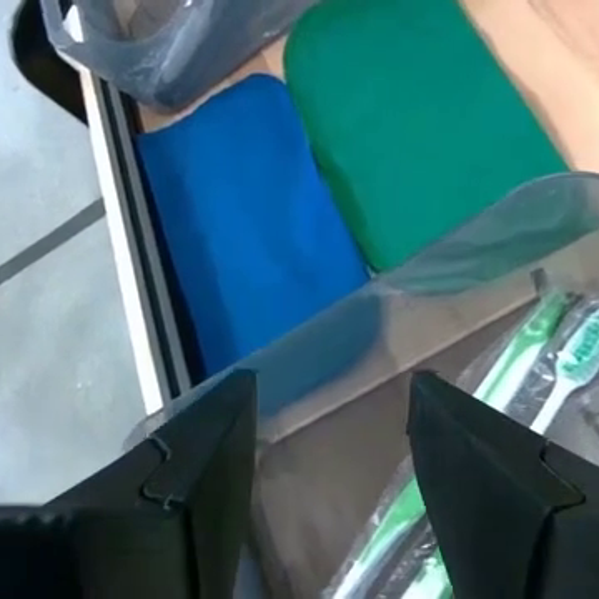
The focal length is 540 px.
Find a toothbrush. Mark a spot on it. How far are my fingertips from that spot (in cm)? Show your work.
Where the fingertips would meet: at (347, 398), depth ≈ 11.0 cm
Toothbrush: at (583, 355), depth ≈ 20.2 cm
Forward = object depth - fingertip depth = 20.2 - 11.0 = 9.2 cm
Right of the fingertips ≈ 9.8 cm
Down from the fingertips ≈ 0.0 cm
Total distance = sqrt(forward^2 + right^2 + down^2) = sqrt(9.2^2 + 9.8^2 + 0.0^2) = 13.4 cm
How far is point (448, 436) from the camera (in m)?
0.08
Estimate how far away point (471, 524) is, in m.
0.08
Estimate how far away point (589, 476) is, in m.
0.07
